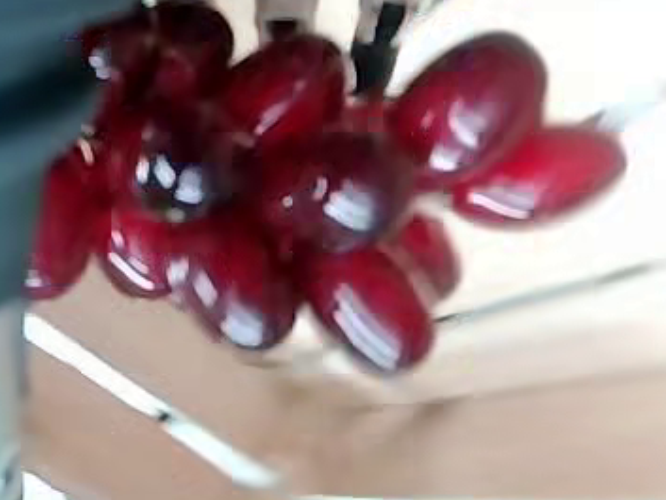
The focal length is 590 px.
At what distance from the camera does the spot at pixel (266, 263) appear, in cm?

11.4 cm

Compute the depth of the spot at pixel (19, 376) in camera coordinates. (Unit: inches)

3.0 in

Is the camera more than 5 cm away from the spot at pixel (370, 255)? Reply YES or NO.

YES

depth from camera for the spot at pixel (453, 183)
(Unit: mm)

126 mm

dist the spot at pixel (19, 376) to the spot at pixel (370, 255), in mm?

66 mm

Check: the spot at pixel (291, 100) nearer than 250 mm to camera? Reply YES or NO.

YES

